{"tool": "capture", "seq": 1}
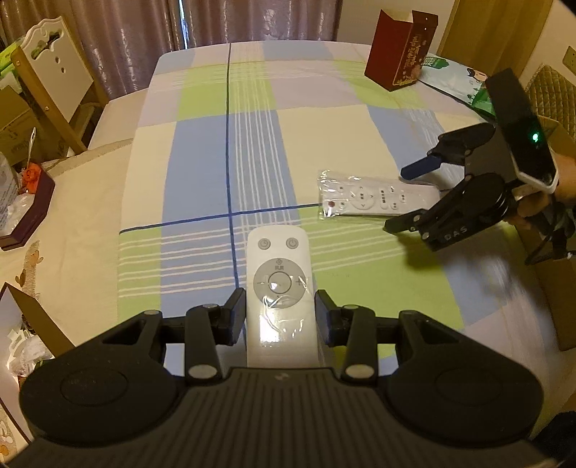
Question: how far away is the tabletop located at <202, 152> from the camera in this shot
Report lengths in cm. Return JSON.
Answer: {"result_cm": 32.0}

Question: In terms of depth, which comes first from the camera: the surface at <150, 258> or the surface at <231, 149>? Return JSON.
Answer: {"result": "surface at <150, 258>"}

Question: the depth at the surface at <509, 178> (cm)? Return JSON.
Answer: {"result_cm": 15.1}

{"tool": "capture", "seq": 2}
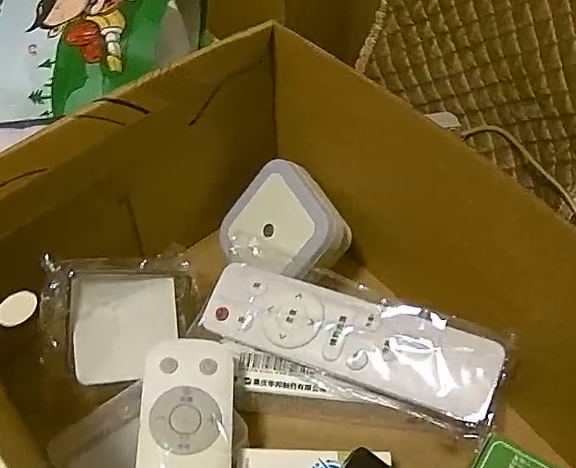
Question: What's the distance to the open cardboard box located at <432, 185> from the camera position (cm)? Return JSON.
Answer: {"result_cm": 29.5}

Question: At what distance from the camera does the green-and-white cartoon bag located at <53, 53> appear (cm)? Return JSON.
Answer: {"result_cm": 44.5}

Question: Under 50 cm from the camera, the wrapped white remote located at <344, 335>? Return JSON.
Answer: {"result": true}

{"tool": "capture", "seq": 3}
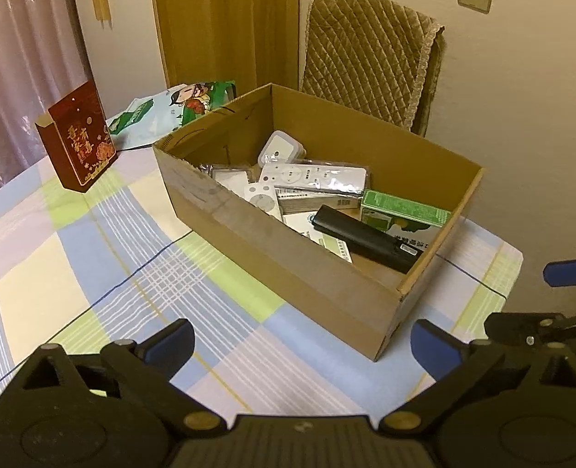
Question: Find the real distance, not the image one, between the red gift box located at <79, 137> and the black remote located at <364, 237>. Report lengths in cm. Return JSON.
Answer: {"result_cm": 47.7}

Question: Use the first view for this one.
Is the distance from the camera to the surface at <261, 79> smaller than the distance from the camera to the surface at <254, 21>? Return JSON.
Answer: {"result": true}

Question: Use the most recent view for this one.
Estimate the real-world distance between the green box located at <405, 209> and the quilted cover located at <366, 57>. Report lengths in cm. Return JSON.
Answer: {"result_cm": 64.3}

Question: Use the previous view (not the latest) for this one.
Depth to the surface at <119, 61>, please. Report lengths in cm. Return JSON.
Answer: {"result_cm": 43.1}

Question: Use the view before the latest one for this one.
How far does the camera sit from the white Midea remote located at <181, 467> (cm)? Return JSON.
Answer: {"result_cm": 26.0}

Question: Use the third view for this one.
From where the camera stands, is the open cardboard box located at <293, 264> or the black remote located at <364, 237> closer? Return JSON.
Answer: {"result": "open cardboard box"}

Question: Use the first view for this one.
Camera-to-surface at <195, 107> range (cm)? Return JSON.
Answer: {"result_cm": 36.5}

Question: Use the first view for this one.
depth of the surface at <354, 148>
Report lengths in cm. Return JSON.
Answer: {"result_cm": 33.7}

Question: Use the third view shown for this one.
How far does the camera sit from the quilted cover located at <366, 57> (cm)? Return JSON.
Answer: {"result_cm": 83.8}

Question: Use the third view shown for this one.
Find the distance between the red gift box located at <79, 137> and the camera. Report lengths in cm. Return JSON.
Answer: {"result_cm": 48.1}

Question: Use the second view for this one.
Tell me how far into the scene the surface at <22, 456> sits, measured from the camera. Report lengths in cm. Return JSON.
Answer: {"result_cm": 21.5}

